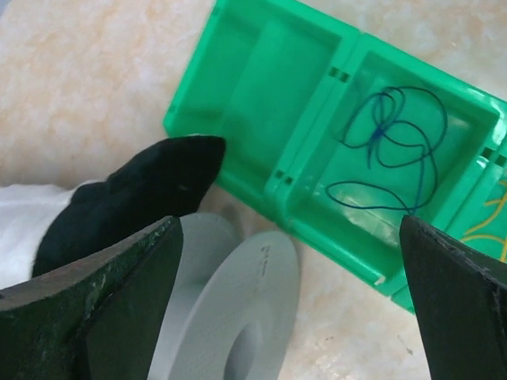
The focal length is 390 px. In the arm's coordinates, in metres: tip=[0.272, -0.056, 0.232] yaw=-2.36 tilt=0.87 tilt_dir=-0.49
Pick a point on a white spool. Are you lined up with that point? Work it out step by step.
White spool: at (228, 324)
Where the gripper would land if lowered vertically: (374, 178)
Gap right in the picture ≈ -0.081 m
Gap up in the picture ≈ -0.094 m
Picture right, in the arm's axes = (cos(yaw), sin(yaw)) = (cos(-2.36), sin(-2.36)) = (-0.710, -0.704)
Picture up, in the arm's axes = (-sin(yaw), cos(yaw)) = (0.704, -0.710)
Move = gap right × picture right + gap up × picture up = -0.081 × (-0.710, -0.704) + (-0.094) × (0.704, -0.710) = (-0.009, 0.124) m
Goal = tip + move = (0.272, -0.056) + (-0.009, 0.124) = (0.263, 0.068) m
Distance to move = √((-0.009)² + 0.124²) = 0.124 m
Lined up (within 0.02 m)? 0.124 ≥ 0.02, so no
